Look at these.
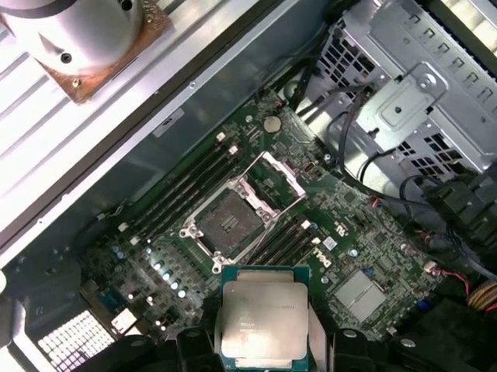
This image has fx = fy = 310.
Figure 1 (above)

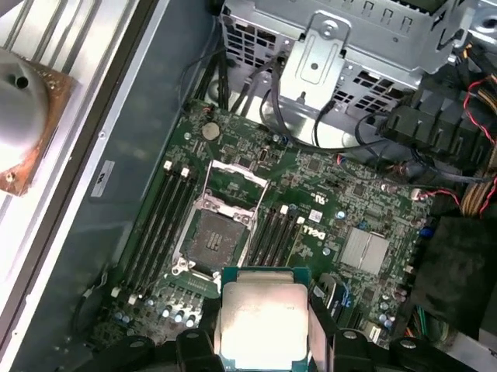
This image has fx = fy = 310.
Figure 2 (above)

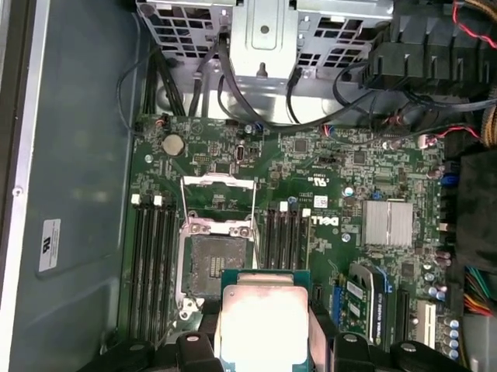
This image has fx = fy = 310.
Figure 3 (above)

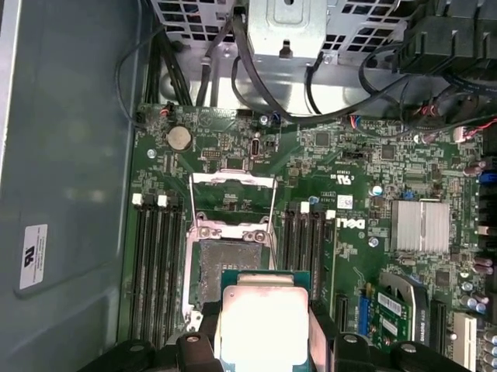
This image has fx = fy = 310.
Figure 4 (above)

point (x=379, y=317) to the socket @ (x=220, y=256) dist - 13.0 cm.
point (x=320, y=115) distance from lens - 26.2 cm.
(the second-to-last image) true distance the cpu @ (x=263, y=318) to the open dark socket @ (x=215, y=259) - 14.6 cm.
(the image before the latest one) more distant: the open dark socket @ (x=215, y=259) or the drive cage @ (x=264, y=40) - The open dark socket.
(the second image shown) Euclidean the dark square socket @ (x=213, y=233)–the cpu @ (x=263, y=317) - 19.9 cm.
